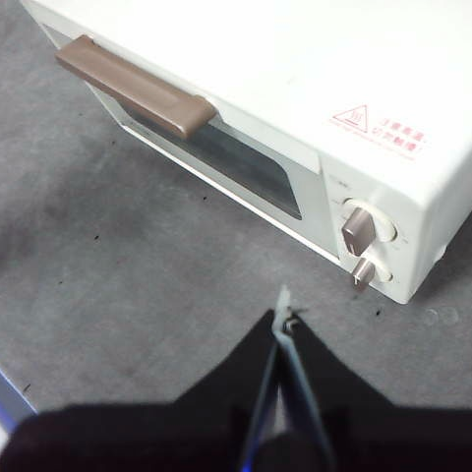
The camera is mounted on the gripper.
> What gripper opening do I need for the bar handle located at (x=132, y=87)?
About 26 millimetres.
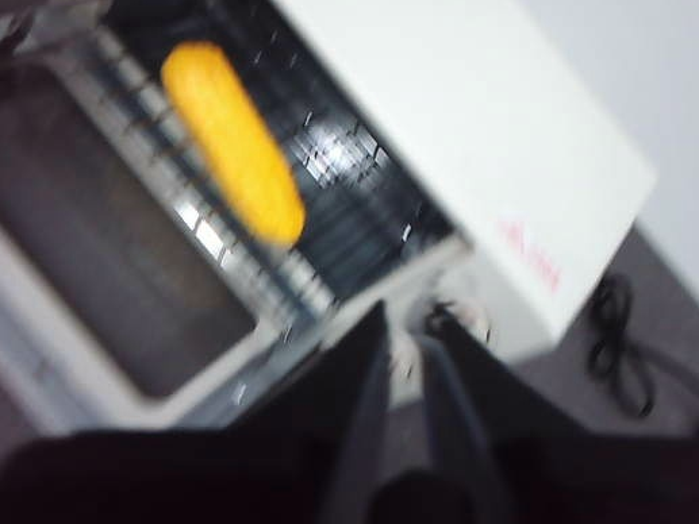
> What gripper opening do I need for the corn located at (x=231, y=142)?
About 43 millimetres.
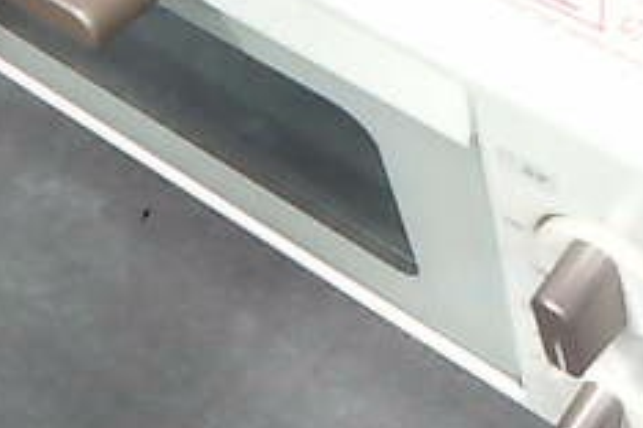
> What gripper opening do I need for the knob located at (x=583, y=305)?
About 23 millimetres.
